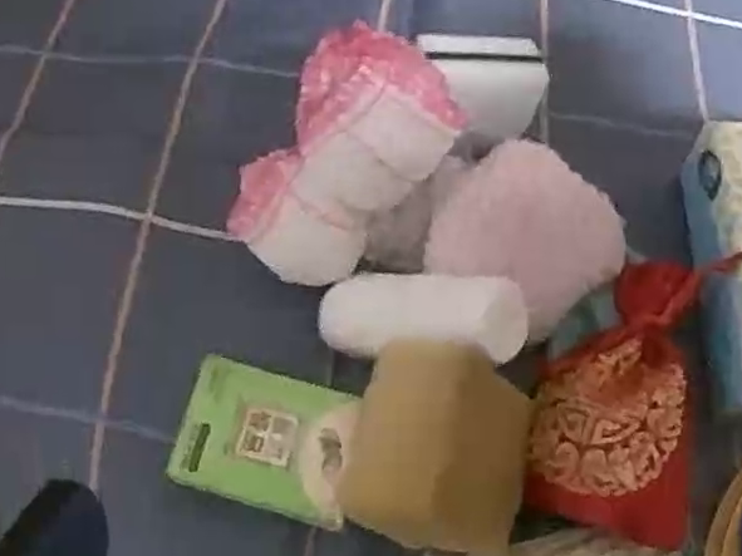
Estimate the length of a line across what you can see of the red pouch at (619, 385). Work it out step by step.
Real size ≈ 6.0 cm
Edge pixels: (541, 370), (691, 400)
Apparent size = √((691 − 541)² + (400 − 370)²) = 153 px
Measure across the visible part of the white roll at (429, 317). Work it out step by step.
Real size ≈ 8.1 cm
Edge pixels: (319, 313), (527, 321)
Apparent size = √((527 − 319)² + (321 − 313)²) = 208 px
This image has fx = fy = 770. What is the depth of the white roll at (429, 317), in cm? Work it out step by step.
Depth = focal length × real size ÷ apparent size = 770 × 8.1 ÷ 208 = 30.0 cm
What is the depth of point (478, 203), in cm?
29.9
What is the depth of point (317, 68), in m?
0.276
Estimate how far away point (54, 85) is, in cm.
35.8
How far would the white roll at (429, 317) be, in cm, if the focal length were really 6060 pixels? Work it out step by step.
Depth = focal length × real size ÷ apparent size = 6060 × 8.1 ÷ 208 = 236.0 cm
